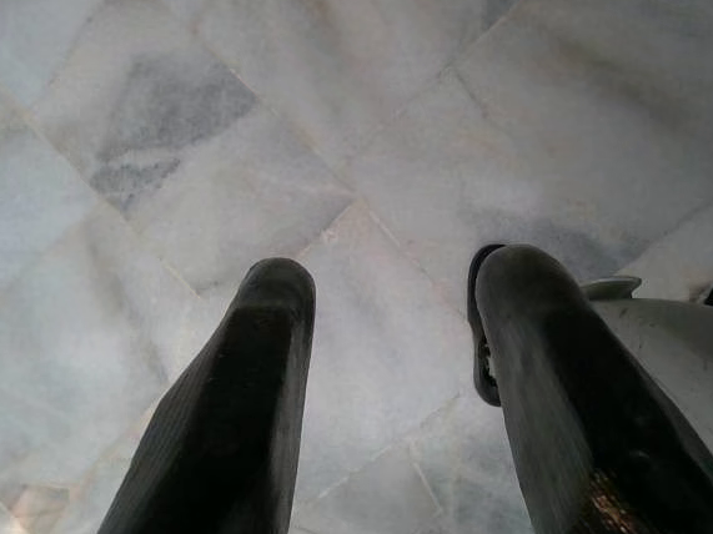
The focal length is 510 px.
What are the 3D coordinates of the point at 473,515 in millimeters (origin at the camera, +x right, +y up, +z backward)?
(148, -313, -641)

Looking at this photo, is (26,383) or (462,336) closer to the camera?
(462,336)

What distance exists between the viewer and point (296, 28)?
2.065ft

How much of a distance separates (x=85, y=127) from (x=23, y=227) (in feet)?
0.558

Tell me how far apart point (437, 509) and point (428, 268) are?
1.010 feet

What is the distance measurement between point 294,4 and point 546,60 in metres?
0.316

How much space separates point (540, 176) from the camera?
604mm

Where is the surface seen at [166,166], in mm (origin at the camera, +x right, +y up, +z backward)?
(-251, 133, -672)

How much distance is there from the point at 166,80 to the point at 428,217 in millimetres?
386

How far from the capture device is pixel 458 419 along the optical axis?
635 millimetres

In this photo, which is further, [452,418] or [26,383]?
[26,383]

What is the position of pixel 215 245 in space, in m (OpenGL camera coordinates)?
(-0.185, 0.029, -0.670)

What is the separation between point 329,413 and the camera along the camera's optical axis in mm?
667

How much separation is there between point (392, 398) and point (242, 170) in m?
0.349

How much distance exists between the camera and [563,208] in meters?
0.602

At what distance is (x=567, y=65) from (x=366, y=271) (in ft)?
1.127

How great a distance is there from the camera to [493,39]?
0.599m

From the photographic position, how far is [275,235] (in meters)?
0.656

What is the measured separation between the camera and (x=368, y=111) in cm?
62.6

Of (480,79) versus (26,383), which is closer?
(480,79)

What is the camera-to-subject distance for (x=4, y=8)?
27.30 inches
